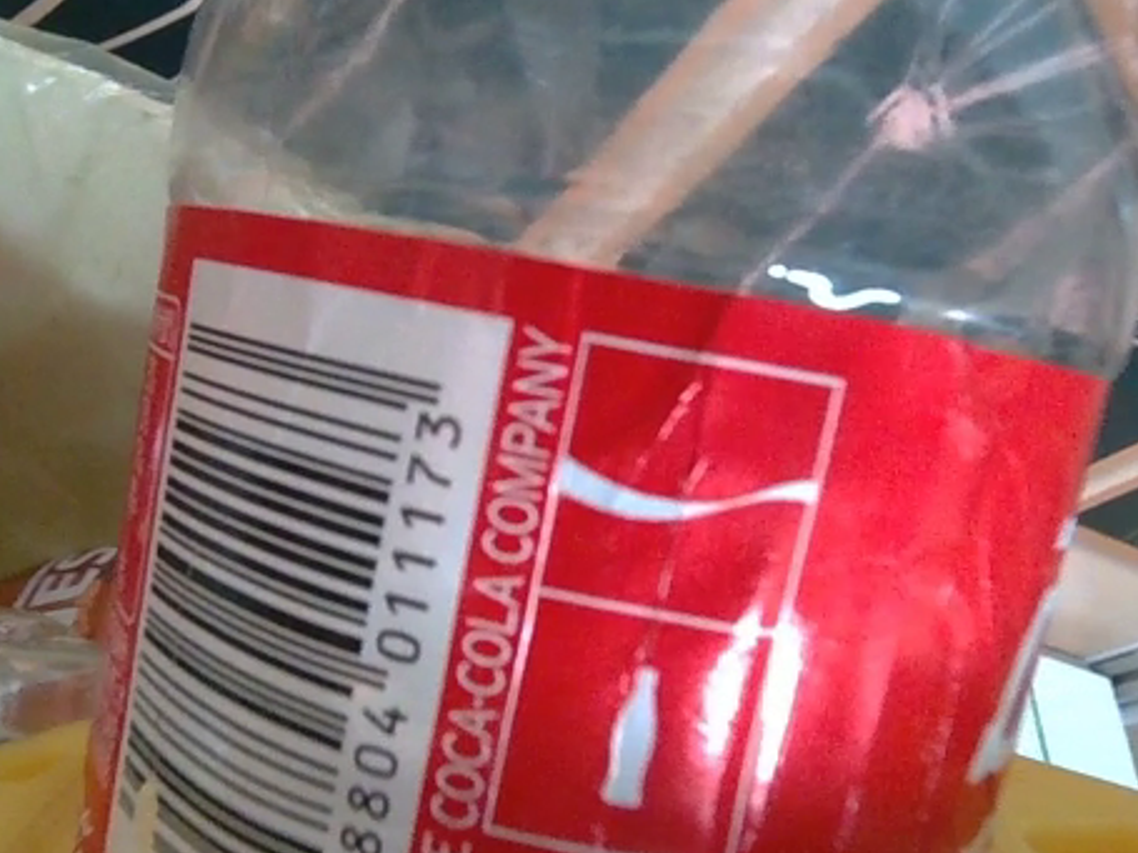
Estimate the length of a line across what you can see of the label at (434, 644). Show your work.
Real size: about 5.7 cm
Edges: (118, 596), (1013, 734)
Size in pixels = sqrt((1013 - 118)^2 + (734 - 596)^2) = 906 px
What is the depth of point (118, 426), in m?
0.22
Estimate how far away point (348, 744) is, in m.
0.06
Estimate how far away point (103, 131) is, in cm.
16.0
